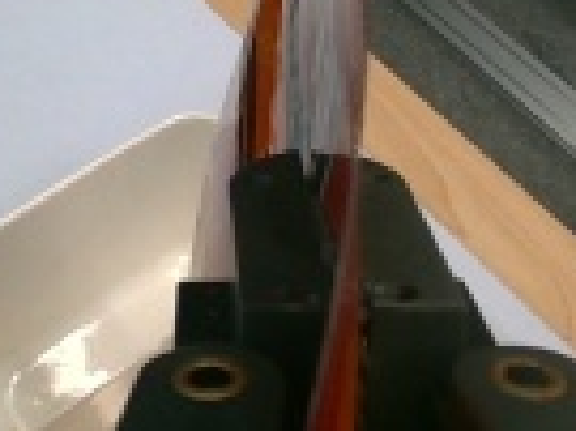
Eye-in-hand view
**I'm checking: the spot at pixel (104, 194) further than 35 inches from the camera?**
No.

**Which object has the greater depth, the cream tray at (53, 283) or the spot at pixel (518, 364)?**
The cream tray at (53, 283).

